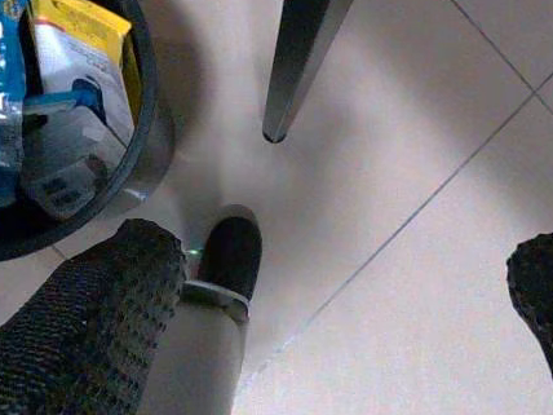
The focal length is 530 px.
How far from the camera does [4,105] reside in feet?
1.591

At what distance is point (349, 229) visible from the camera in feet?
2.011

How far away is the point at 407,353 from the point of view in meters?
0.616

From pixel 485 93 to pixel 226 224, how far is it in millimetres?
349

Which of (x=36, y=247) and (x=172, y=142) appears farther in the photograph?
(x=172, y=142)

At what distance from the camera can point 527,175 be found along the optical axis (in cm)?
62.2

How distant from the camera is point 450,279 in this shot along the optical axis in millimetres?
618

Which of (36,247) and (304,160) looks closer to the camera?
(36,247)

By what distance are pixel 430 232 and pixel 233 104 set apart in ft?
0.914

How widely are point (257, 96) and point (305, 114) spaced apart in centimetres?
5.9

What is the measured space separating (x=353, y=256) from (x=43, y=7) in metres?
0.404

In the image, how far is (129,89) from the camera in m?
0.508

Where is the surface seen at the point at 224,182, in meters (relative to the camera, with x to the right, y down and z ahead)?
(-0.061, -0.028, 0.610)

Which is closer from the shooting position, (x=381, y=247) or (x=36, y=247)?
(x=36, y=247)

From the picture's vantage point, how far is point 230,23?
605 millimetres

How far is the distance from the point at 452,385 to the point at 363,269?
180 mm

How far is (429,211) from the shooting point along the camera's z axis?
61.6 cm

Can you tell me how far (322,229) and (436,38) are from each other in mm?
268

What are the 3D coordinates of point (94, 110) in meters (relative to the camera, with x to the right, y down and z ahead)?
(-0.186, -0.099, 0.548)

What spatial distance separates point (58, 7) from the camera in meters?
0.469

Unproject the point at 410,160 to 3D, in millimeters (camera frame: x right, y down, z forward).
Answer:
(160, -55, 615)
